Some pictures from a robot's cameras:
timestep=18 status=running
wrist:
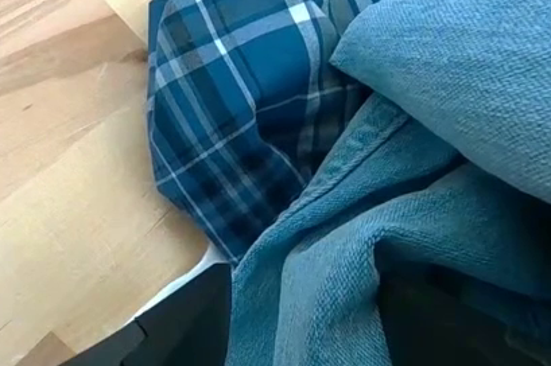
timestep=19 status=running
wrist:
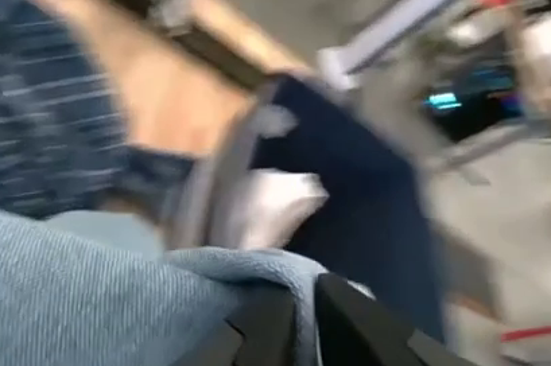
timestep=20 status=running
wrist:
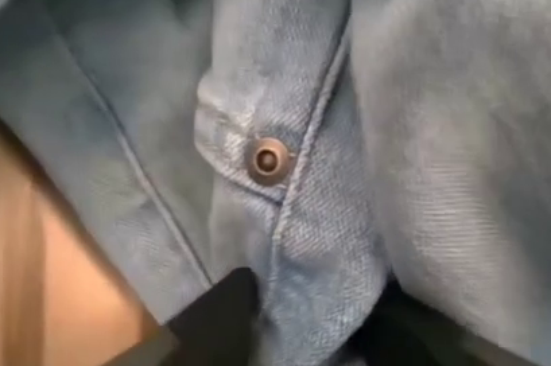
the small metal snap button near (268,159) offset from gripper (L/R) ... left by 1 centimetre
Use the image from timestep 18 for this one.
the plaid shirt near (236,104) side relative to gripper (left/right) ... left
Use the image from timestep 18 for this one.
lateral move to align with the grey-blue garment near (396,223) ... right by 2 centimetres
